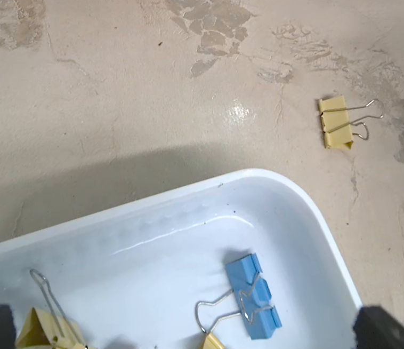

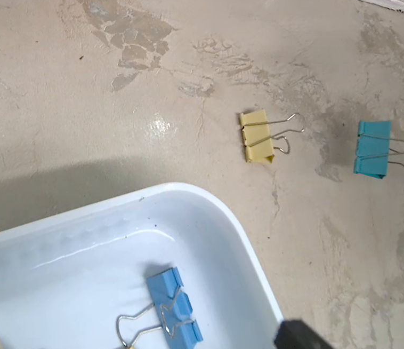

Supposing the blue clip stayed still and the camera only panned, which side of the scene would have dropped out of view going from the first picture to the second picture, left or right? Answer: Left
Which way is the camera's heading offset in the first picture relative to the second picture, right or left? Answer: Left
